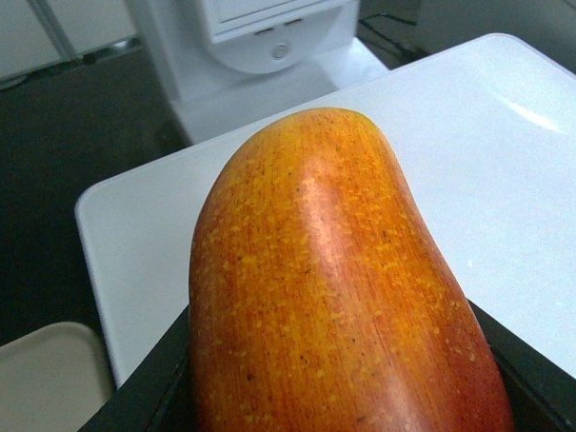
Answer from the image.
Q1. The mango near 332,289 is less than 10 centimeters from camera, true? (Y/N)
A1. Y.

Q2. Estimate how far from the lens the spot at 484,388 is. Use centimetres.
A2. Estimated at 6.1 centimeters.

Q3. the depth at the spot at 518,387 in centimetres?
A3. It's about 6.7 centimeters away.

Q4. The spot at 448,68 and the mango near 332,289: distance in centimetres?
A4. About 32.4 centimeters apart.

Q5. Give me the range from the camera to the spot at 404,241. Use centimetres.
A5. Approximately 6.7 centimeters.

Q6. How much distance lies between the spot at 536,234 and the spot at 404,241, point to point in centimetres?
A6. approx 21.7 centimeters

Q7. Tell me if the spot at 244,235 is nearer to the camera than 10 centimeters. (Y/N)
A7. Y.

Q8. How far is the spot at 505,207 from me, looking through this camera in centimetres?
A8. Around 24.9 centimeters.

